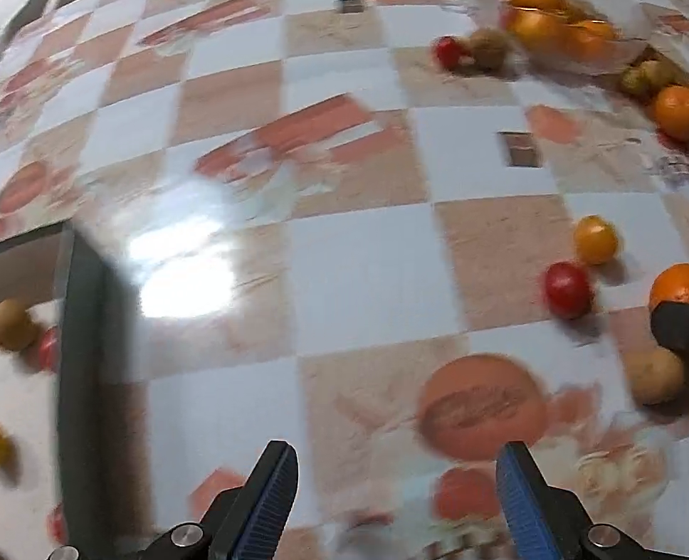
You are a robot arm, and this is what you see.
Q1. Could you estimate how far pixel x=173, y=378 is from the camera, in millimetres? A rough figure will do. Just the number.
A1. 167

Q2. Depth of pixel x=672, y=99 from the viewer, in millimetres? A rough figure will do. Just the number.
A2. 197

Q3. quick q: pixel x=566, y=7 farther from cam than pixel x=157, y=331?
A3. Yes.

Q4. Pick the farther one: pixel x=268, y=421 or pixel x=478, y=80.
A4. pixel x=478, y=80

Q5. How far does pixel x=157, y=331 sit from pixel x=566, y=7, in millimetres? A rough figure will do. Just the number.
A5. 326

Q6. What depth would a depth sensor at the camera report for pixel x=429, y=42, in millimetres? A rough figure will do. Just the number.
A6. 254

